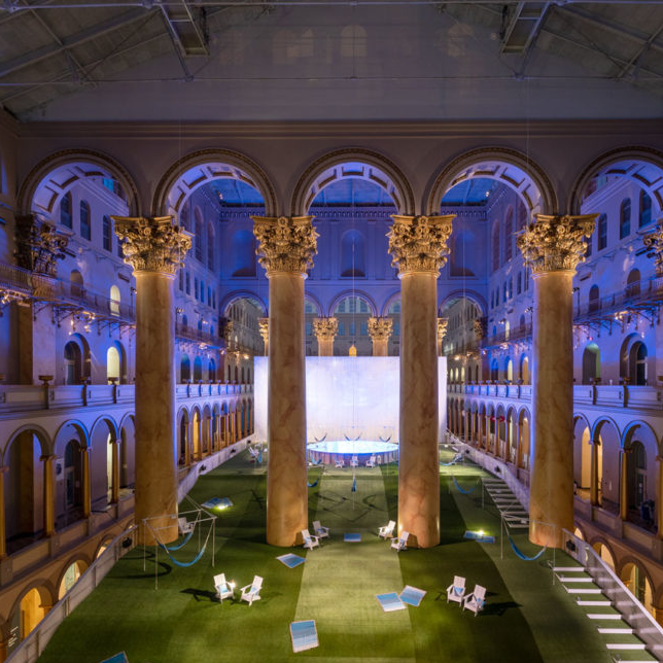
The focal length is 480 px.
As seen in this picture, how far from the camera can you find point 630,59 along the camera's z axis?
41.5ft

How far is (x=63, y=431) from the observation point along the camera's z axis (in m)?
19.1

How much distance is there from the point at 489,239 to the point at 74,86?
89.9 feet

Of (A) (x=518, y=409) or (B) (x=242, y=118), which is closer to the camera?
(B) (x=242, y=118)

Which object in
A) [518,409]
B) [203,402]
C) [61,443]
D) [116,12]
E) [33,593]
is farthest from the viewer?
[203,402]

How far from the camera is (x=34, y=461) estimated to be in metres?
16.6

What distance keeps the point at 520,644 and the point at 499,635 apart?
0.38 meters

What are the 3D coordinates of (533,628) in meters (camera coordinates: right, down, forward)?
(3.70, 5.43, 8.49)

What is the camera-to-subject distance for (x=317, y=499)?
1758cm

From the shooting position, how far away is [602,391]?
1767 cm

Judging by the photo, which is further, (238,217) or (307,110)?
(238,217)

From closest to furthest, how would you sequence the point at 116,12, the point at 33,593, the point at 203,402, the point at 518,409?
the point at 116,12, the point at 33,593, the point at 518,409, the point at 203,402

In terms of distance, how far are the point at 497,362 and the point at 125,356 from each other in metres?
25.0

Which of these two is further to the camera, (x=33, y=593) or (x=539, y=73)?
(x=33, y=593)

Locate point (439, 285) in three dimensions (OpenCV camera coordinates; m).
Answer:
(7.80, -3.28, 34.81)

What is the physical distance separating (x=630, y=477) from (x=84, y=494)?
67.6ft

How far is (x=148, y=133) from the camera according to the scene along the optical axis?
44.4 ft

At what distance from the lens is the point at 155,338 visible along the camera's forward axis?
13.3 m

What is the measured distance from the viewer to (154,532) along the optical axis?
12.3m

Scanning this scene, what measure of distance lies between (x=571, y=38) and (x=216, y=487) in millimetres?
19493

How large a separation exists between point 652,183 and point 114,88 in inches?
624

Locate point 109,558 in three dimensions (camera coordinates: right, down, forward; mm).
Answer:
(-5078, 5222, 11206)

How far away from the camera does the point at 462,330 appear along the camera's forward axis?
45158 millimetres
